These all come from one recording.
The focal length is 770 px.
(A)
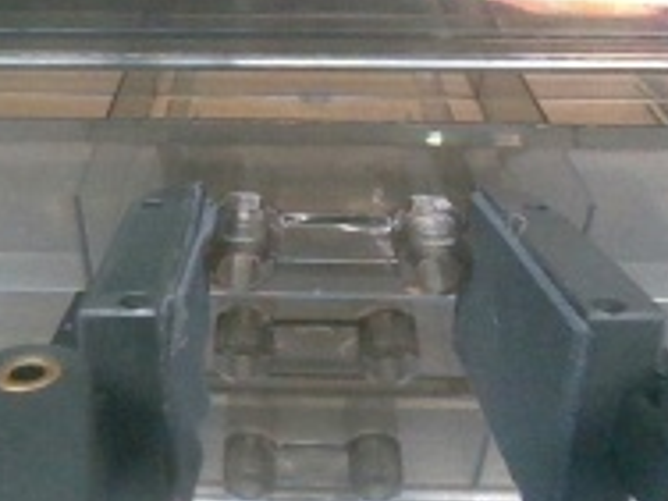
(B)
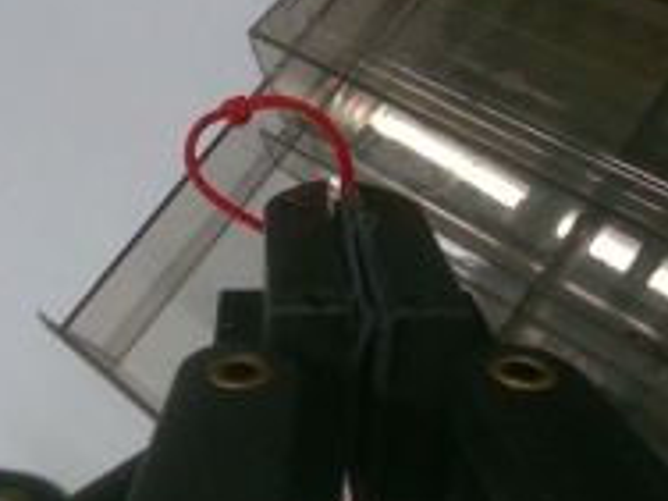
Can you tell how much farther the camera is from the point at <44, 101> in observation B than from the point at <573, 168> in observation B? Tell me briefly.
16.6 cm.
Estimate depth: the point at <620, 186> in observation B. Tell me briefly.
Estimated at 14.7 cm.
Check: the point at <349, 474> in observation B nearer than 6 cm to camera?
no
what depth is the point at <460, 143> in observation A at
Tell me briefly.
Its depth is about 9.3 cm.
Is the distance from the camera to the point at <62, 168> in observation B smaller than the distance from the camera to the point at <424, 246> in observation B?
no
